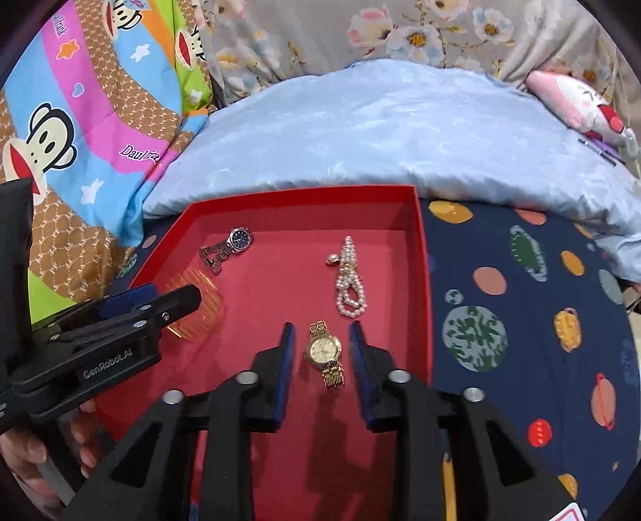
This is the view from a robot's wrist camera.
- To pick up the gold watch @ x=323, y=350, how wide is it across in centimeters? Return JSON.
- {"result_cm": 2}
- What distance is the gold watch @ x=323, y=350 from the camera at in centimeters? Return JSON.
- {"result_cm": 15}
- Estimate the real-world distance between the gold watch @ x=323, y=350 and the red tray @ x=323, y=467. In centimeters, please. Return JSON.
- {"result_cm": 8}
